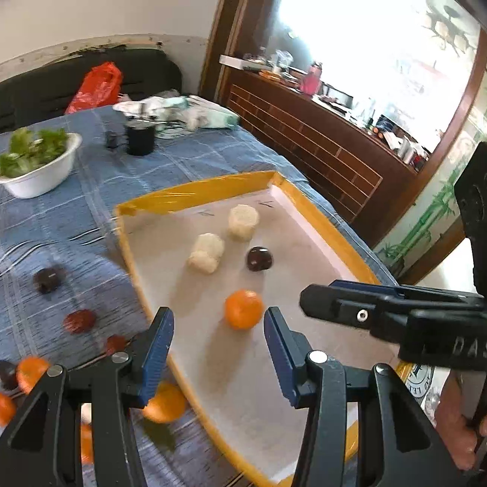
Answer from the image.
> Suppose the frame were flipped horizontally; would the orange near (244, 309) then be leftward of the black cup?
Yes
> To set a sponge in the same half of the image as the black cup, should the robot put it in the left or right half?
Left
